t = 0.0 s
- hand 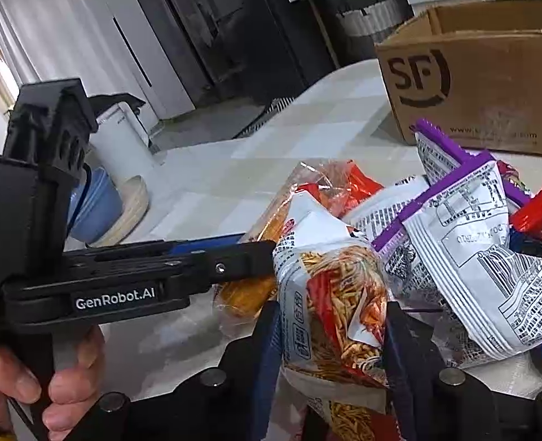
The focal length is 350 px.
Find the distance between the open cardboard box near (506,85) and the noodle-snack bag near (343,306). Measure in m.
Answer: 0.217 m.
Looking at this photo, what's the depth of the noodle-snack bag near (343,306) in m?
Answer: 0.108 m.
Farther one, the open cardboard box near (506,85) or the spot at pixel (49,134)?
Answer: The open cardboard box near (506,85).
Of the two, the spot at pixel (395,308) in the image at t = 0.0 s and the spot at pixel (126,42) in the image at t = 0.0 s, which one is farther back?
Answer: The spot at pixel (126,42) in the image at t = 0.0 s.
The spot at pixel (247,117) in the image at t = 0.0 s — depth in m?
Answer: 2.433 m.
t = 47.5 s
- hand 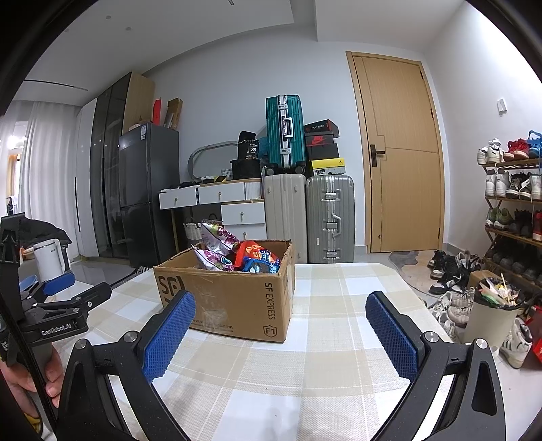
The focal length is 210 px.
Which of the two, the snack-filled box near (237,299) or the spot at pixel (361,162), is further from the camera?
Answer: The spot at pixel (361,162).
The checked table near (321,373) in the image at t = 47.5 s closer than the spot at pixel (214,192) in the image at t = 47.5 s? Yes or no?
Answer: Yes.
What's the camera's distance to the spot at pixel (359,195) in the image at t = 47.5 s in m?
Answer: 2.009 m.
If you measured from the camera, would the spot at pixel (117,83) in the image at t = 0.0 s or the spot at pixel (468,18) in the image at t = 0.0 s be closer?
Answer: The spot at pixel (468,18) in the image at t = 0.0 s.
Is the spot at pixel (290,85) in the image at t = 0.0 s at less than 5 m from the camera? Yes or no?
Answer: Yes.
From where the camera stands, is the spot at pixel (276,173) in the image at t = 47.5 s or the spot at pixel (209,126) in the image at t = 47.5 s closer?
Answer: The spot at pixel (276,173) in the image at t = 47.5 s.
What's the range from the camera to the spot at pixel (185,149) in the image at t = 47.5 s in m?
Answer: 2.200 m.
